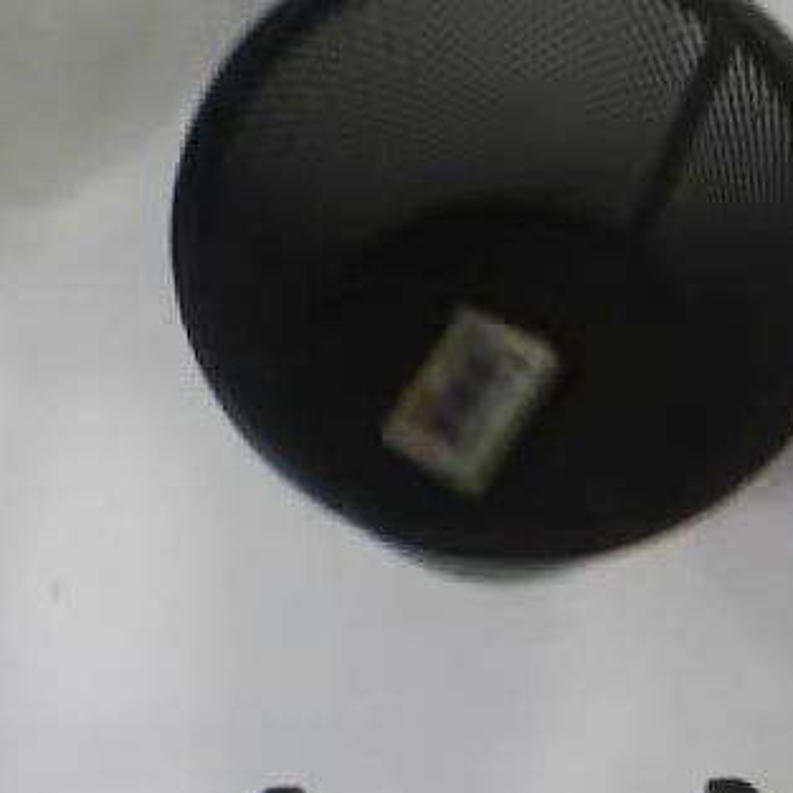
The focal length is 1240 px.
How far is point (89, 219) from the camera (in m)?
0.250
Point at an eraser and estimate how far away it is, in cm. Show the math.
Pixel: (472, 391)
Edges: (426, 469), (515, 328)
Apparent span = √((515 - 426)² + (469 - 328)²) = 167 px
Actual span ≈ 3.2 cm
Depth = focal length · actual span / apparent span = 1240 · 3.2 / 167 = 23.8 cm
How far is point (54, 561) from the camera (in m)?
0.245
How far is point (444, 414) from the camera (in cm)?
24.0
